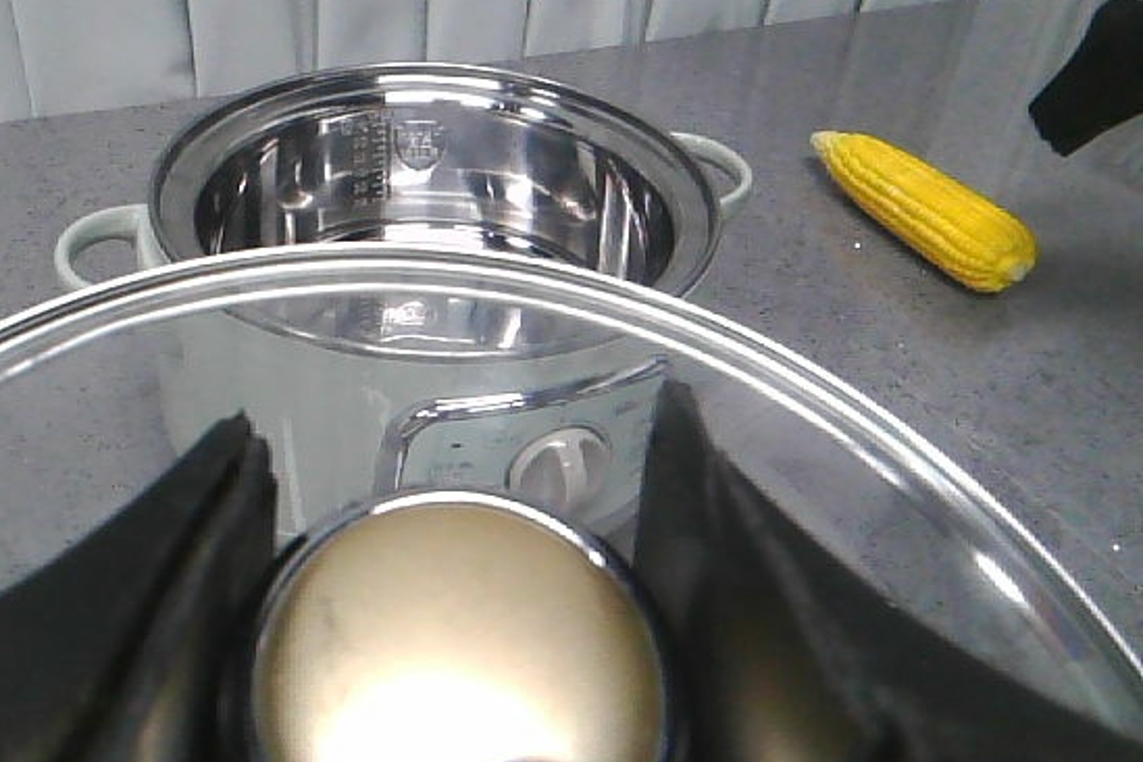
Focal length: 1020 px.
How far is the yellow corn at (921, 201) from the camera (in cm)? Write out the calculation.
Real size ~ 4.8 cm
Endpoints: (898, 236), (940, 173)
Size in pixels = sqrt((940 - 898)**2 + (236 - 173)**2) = 76 px
Distance from the camera = focal length * real size / size in pixels = 1020 * 4.8 / 76 = 64.4 cm
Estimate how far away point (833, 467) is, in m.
0.171
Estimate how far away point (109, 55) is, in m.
0.728
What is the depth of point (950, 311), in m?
0.609
